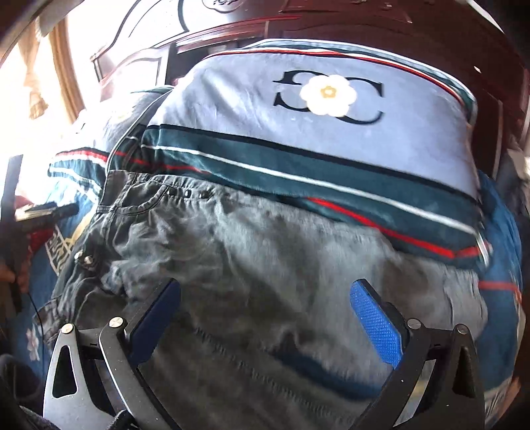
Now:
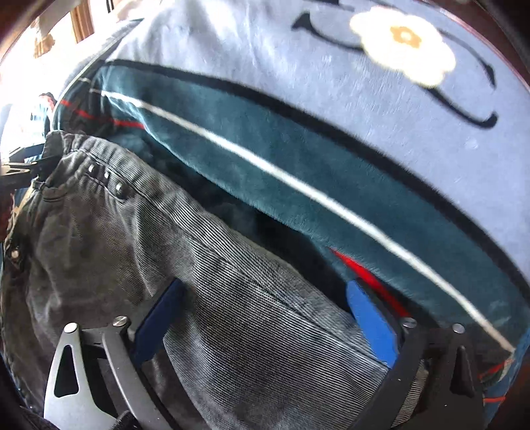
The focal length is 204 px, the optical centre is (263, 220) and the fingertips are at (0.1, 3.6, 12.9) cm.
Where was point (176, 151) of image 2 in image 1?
[226, 176]
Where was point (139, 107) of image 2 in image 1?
[196, 154]
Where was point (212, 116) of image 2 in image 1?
[244, 155]
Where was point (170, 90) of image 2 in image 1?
[214, 143]
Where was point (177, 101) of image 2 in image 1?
[221, 150]
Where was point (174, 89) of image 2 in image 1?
[217, 143]
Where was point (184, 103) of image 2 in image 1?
[225, 150]
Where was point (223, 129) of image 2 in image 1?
[252, 161]
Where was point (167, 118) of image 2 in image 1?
[217, 159]
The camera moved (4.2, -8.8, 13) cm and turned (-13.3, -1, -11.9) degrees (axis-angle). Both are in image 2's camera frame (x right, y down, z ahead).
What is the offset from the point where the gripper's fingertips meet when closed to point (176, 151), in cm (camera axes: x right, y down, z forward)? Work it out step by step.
Match in image 1: (226, 176)
Lens distortion: too large to triangulate
Depth by eye ≈ 15.1 cm
Right of the camera ≈ -7.2 cm
Down from the camera ≈ -5.7 cm
From the fingertips = (right, down, depth) - fingertips = (-7.2, -5.7, 15.1) - (0.1, 3.6, 12.9) = (-7.3, -9.3, 2.2) cm
Between the fingers? no
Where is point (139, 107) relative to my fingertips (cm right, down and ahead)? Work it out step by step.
Match in image 1: (196, 154)
Lens distortion: too large to triangulate
Depth by eye ≈ 14.3 cm
Right of the camera ≈ -11.6 cm
Down from the camera ≈ -10.6 cm
From the fingertips = (right, down, depth) - fingertips = (-11.6, -10.6, 14.3) - (0.1, 3.6, 12.9) = (-11.7, -14.2, 1.4) cm
Between the fingers? no
